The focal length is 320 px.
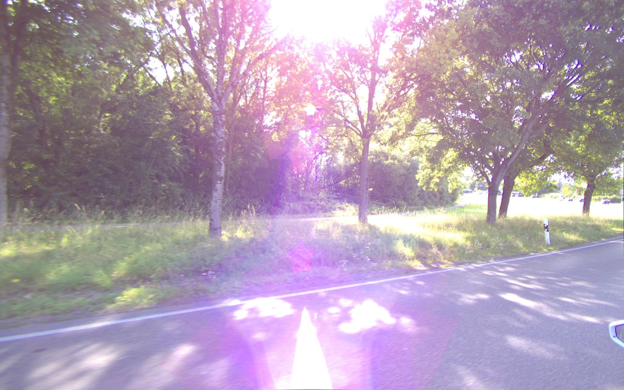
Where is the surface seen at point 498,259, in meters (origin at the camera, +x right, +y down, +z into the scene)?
(4.92, 1.59, 8.57)

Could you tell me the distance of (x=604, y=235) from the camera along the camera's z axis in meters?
14.3

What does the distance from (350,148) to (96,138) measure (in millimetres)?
13059

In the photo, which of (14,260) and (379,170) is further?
(379,170)

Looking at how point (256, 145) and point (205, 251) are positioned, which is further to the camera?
point (256, 145)

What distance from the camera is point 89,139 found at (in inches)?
636

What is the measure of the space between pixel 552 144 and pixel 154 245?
84.8ft

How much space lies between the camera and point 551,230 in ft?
44.3

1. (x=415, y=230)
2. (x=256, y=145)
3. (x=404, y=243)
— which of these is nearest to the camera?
(x=404, y=243)

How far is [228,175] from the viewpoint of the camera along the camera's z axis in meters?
22.5

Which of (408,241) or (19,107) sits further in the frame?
(19,107)

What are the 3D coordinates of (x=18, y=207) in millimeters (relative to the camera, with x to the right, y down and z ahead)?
(-12070, 402, 13044)

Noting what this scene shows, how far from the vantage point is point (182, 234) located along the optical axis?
902 centimetres

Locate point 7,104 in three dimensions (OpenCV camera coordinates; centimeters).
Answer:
(-821, -237, 856)

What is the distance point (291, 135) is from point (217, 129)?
1475 cm

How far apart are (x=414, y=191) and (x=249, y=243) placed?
42625mm

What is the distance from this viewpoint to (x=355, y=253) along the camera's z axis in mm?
8476

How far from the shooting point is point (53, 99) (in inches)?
438

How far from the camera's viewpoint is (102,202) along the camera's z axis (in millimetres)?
16212

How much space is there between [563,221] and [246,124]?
2188 centimetres

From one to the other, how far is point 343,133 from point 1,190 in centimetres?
1616

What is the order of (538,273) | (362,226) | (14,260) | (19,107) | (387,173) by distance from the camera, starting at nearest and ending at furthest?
(14,260) < (538,273) < (362,226) < (19,107) < (387,173)

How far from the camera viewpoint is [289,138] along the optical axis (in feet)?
76.5
